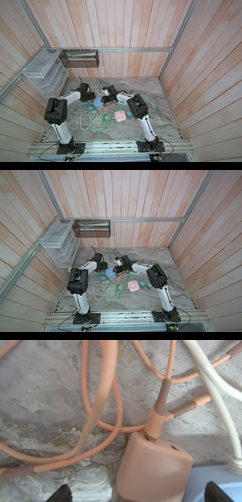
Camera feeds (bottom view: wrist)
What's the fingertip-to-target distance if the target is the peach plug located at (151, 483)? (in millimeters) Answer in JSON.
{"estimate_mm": 10}
